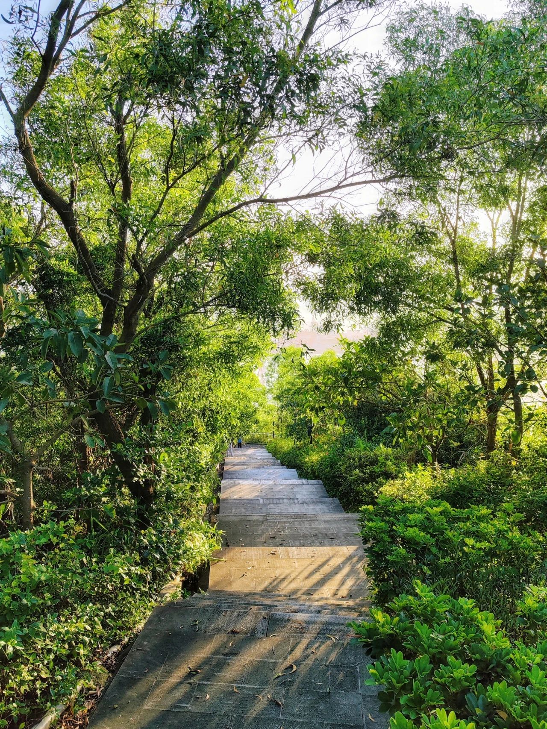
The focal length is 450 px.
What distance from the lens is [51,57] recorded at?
276cm

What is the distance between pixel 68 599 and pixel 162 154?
12.3 ft

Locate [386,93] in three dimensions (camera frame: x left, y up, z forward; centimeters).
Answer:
(-78, 186, 312)

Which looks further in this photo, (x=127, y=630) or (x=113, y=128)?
(x=113, y=128)

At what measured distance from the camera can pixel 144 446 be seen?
4.31 meters

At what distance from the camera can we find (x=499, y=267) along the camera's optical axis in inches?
232

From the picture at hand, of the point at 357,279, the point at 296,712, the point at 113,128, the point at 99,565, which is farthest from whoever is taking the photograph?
the point at 357,279

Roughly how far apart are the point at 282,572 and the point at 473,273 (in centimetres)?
448

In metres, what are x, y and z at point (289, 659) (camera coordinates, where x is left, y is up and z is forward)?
(-0.09, -1.63, 2.51)

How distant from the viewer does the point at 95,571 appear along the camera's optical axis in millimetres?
2809

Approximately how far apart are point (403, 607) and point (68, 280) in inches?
162

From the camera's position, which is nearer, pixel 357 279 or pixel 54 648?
pixel 54 648

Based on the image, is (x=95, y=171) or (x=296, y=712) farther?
(x=95, y=171)

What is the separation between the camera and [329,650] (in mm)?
2562

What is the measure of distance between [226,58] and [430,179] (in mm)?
1761

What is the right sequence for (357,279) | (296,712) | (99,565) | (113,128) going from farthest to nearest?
(357,279) → (113,128) → (99,565) → (296,712)

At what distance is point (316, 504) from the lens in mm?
8031

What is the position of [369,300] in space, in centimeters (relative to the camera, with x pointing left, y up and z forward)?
(-112, 74, 528)

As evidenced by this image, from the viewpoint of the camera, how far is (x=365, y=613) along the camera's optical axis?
125 inches

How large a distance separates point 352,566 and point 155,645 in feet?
8.99

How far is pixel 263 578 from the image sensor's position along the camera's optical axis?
4.76 meters

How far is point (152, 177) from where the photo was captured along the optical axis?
4758 millimetres

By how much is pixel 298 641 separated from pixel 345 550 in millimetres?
2867
